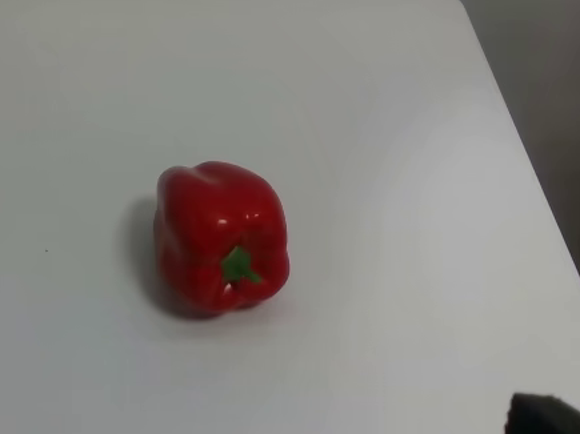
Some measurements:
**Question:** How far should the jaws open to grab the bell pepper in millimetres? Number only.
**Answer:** 71

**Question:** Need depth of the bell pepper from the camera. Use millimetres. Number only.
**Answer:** 412

